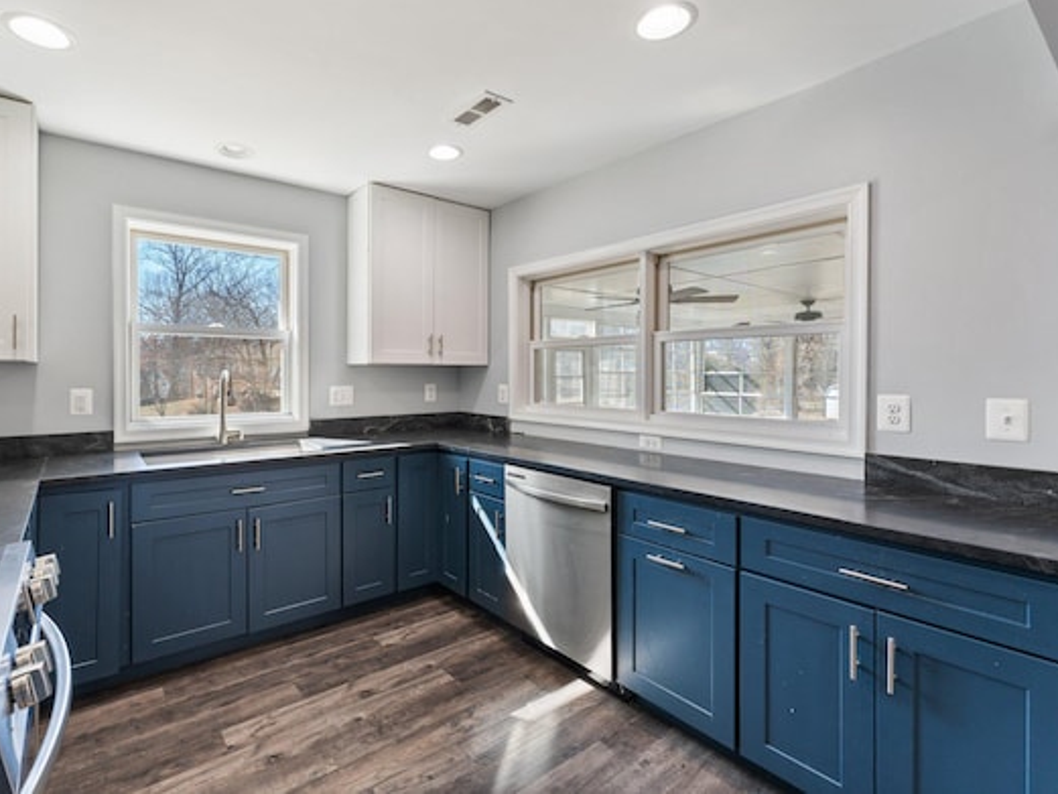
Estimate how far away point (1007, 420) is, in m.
1.630
